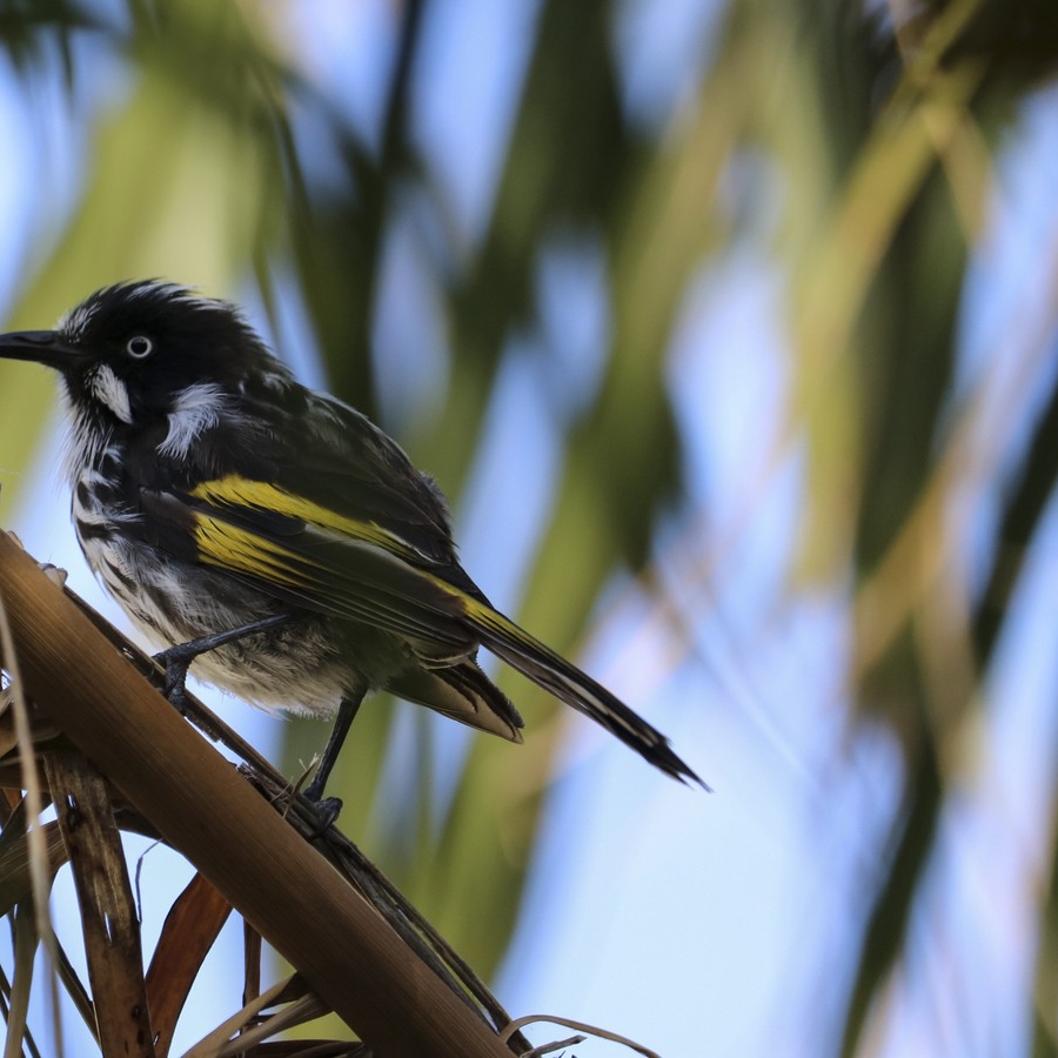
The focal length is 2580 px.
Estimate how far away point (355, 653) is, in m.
0.50
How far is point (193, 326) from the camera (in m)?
0.57
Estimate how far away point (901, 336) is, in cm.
33.1
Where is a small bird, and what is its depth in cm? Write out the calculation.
Position in the image: (278, 529)
Edges: (18, 332), (701, 783)
Apparent size = √((701 - 18)² + (783 - 332)²) = 818 px
True size ≈ 16.2 cm
Depth = focal length · true size / apparent size = 2580 · 16.2 / 818 = 51.1 cm
